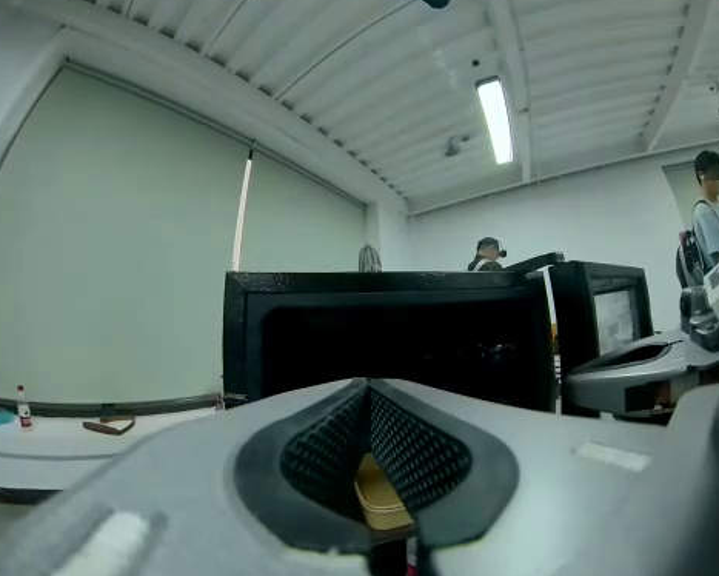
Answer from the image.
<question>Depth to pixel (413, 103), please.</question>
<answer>174.3 centimetres</answer>
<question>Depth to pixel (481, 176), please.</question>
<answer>282.3 centimetres</answer>
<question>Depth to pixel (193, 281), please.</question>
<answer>137.6 centimetres</answer>
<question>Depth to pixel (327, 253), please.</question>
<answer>243.9 centimetres</answer>
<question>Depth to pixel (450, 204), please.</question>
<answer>317.3 centimetres</answer>
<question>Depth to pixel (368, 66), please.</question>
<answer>136.9 centimetres</answer>
